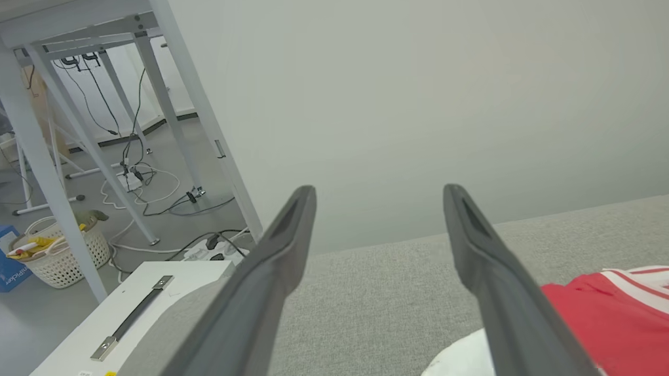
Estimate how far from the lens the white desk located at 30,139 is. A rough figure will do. 30 inches.
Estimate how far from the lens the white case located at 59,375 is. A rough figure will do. 23 inches.
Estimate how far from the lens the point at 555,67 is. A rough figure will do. 17 inches.
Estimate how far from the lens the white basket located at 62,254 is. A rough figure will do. 42 inches.
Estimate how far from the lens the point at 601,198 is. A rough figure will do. 21 inches.
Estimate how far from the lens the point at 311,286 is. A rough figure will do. 14 inches.
